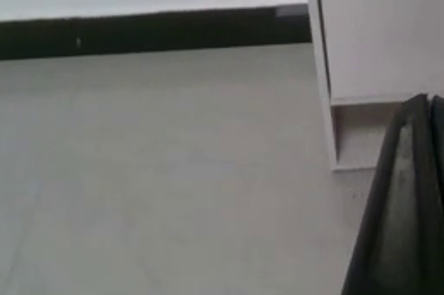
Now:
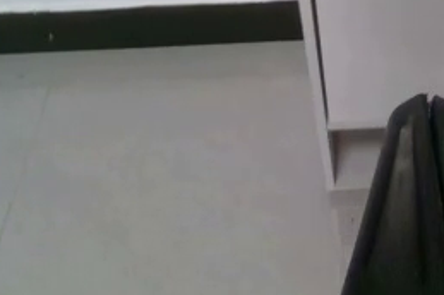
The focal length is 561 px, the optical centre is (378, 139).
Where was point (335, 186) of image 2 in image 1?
[338, 165]
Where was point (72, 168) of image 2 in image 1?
[98, 156]
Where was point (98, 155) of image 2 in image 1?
[121, 144]
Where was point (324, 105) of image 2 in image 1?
[328, 81]
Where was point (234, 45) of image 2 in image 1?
[244, 47]
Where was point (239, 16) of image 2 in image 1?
[249, 19]
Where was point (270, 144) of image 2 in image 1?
[278, 132]
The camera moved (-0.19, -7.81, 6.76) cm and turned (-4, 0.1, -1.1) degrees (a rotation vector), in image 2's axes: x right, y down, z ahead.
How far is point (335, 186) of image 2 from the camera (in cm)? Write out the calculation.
In image 1: (338, 165)
Lens distortion: small
Without the rotation = (338, 165) rotated by (4, -0.1, 1.1) degrees = (337, 125)
Parallax in y = 125 − 186 = -61 px
Pixels from centre = 125 − 139 = -14 px
Depth = (focal length × move down − pixels from centre × move ahead) ÷ parallax = (561 × (-7.81) − (-14) × 6.76) ÷ (-61) = (-4381.41 − (-94.64)) ÷ (-61) = -4286.77 ÷ (-61) = 70.3 cm
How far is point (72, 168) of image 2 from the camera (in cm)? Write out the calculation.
In image 1: (98, 156)
Lens distortion: small
Without the rotation = (98, 156) rotated by (4, -0.1, 1.1) degrees = (97, 111)
Parallax in y = 111 − 168 = -57 px
Pixels from centre = 111 − 139 = -28 px
Depth = (focal length × move down − pixels from centre × move ahead) ÷ parallax = (561 × (-7.81) − (-28) × 6.76) ÷ (-57) = (-4381.41 − (-189.28)) ÷ (-57) = -4192.13 ÷ (-57) = 73.5 cm
